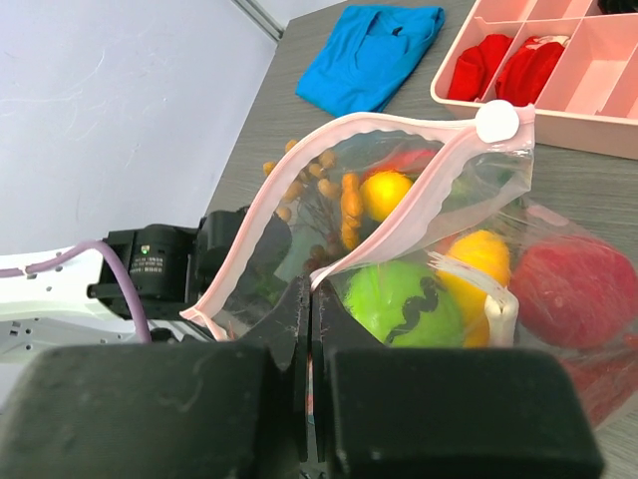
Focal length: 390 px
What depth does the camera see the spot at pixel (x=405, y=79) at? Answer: 610 mm from the camera.
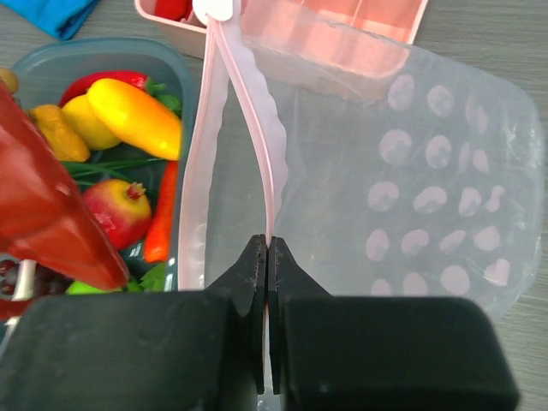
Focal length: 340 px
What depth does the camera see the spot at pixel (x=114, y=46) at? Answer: 384 mm from the camera.
